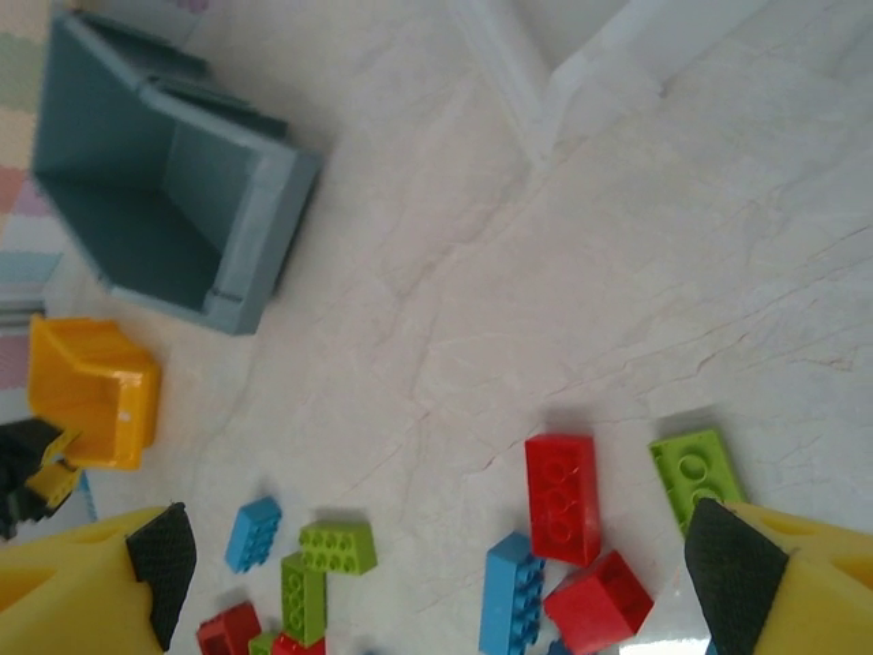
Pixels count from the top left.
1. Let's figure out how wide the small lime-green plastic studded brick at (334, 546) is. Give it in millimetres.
Approximately 35 mm.
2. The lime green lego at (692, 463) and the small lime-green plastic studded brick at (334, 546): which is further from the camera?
The small lime-green plastic studded brick, I'd say.
